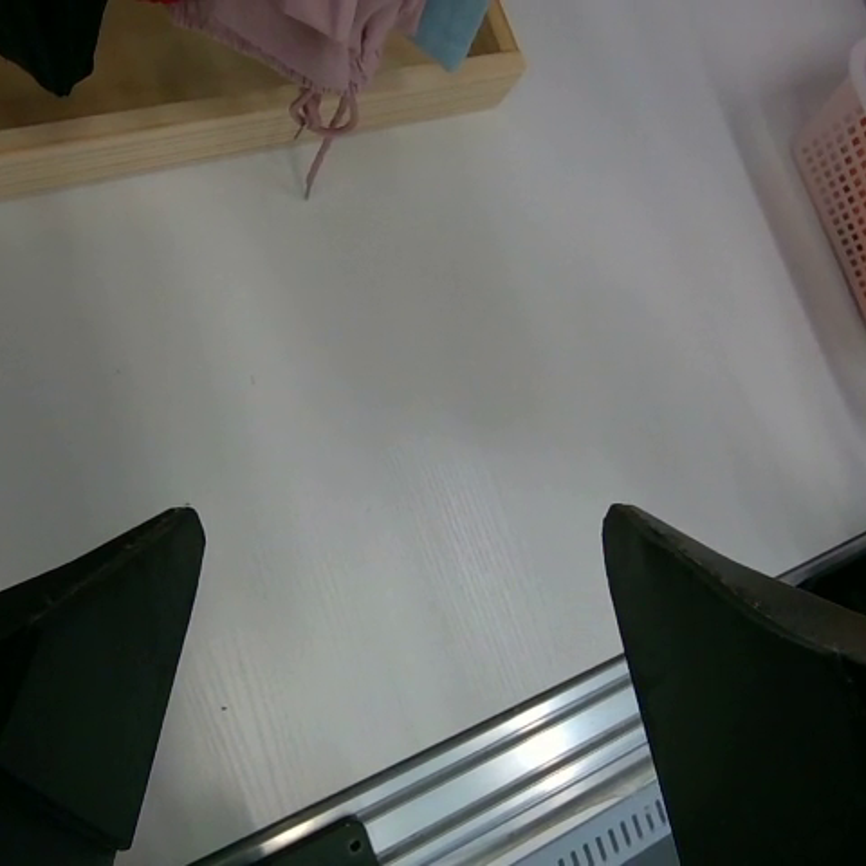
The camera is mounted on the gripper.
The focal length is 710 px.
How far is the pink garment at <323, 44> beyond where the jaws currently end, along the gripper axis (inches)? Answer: 9.6 in
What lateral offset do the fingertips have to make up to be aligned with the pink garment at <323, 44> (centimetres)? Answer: Left by 3.4 cm
